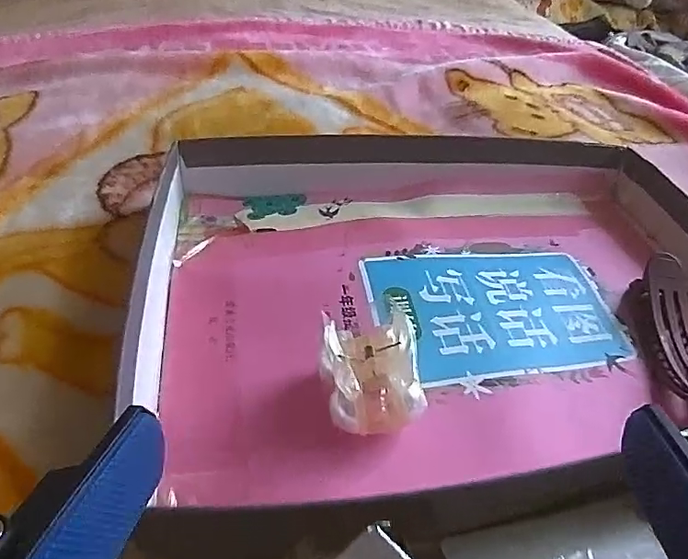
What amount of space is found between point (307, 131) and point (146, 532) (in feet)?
1.059

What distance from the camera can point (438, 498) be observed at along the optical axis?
5.91 inches

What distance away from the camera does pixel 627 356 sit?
244 millimetres

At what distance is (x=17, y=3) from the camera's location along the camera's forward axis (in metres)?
0.862

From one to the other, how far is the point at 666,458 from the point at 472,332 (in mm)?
166

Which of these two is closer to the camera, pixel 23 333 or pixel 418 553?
pixel 418 553

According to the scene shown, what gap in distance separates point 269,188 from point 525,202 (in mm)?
161

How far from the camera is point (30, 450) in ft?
0.607

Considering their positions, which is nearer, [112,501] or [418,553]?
[112,501]

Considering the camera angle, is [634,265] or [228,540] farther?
[634,265]

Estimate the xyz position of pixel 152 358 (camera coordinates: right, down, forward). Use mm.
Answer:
(-77, 32, 217)

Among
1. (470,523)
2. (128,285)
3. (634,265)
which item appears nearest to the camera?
(470,523)

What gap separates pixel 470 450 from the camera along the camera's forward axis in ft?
0.665

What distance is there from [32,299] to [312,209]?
164 millimetres

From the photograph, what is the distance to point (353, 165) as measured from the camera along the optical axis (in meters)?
0.335

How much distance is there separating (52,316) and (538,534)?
22.3 cm

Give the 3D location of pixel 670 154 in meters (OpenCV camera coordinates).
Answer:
(0.297, -0.114, 0.448)

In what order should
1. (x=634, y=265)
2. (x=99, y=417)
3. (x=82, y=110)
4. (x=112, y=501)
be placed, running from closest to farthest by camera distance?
1. (x=112, y=501)
2. (x=99, y=417)
3. (x=634, y=265)
4. (x=82, y=110)

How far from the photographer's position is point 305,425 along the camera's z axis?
21.0 centimetres

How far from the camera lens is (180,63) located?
49.4cm

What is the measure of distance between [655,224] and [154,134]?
356 mm

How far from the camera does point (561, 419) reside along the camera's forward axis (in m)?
0.215

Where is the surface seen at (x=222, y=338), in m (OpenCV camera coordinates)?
(-0.053, 0.026, 0.242)
